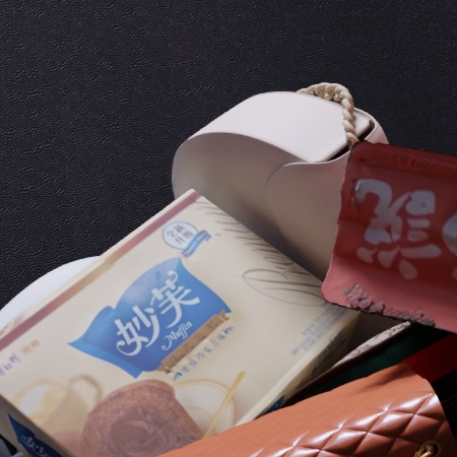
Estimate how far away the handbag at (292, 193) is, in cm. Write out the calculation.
Endpoints: (174, 153), (335, 245)
Physical size ≈ 13.6 cm
Size in the image = √((335 − 174)² + (245 − 153)²) = 185 px
Focal length ≈ 930 px
Distance = focal length × physical size ÷ size in the image = 930 × 13.6 ÷ 185 = 68.4 cm
